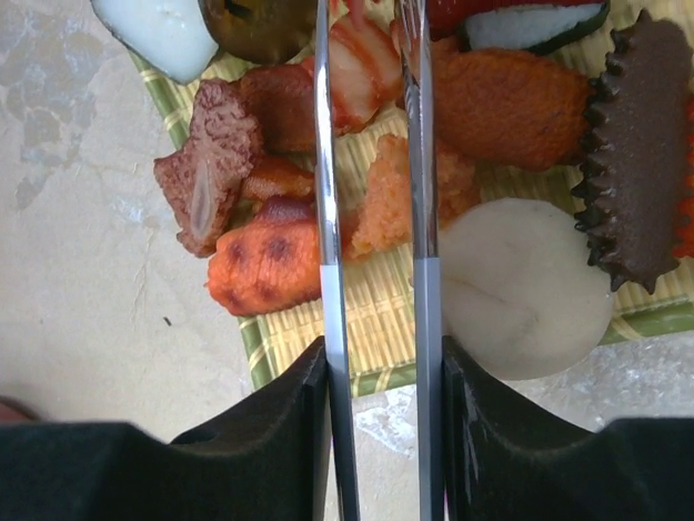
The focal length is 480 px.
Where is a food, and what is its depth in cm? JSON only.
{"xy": [525, 299], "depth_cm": 14.3}
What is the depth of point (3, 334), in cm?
31.3
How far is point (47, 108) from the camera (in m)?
0.255
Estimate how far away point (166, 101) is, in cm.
20.9
